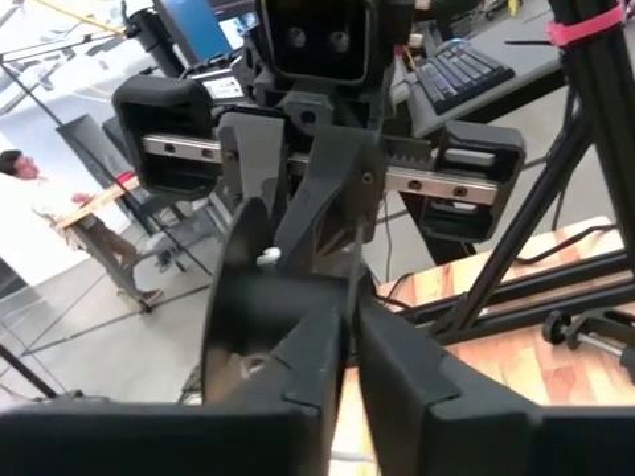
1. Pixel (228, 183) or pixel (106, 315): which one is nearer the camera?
pixel (228, 183)
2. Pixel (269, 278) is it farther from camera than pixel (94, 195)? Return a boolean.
False
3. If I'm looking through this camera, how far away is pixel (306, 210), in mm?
160
